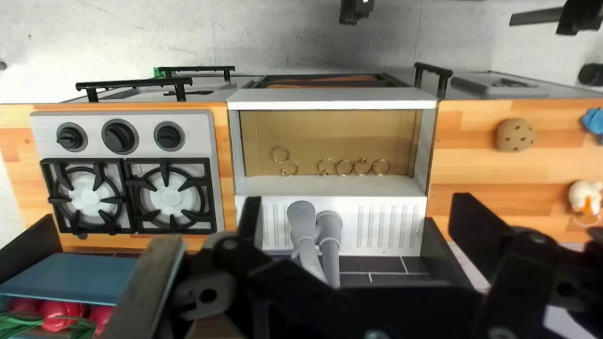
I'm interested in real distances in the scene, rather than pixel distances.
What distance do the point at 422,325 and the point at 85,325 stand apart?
59.8 centimetres

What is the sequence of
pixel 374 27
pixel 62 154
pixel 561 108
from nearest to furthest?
pixel 561 108 → pixel 62 154 → pixel 374 27

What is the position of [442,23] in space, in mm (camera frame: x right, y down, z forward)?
(415, -435, 1020)

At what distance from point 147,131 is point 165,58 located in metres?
0.626

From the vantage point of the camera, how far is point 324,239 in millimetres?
504

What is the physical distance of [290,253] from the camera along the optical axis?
0.605 metres

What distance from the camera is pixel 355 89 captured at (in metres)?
0.639

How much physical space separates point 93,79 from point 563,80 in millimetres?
1470

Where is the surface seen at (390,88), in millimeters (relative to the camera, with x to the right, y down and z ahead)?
(165, -152, 641)

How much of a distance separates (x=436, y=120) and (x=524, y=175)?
0.166 meters

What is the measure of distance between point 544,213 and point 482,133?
178 millimetres

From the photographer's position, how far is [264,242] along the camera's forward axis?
1.988ft

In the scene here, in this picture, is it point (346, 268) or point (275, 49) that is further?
point (275, 49)

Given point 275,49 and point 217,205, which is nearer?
point 217,205

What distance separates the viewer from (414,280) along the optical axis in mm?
546

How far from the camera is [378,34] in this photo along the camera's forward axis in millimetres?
1038

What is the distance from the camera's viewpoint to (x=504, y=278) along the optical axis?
0.089 m

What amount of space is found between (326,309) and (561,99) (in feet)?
1.894

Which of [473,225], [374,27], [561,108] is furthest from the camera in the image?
[374,27]

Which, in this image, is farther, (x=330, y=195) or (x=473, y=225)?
(x=330, y=195)

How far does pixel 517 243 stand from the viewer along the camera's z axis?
4.47 inches

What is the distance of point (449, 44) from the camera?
1.041 m

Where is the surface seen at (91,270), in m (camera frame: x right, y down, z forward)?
(-0.335, 0.159, 0.553)
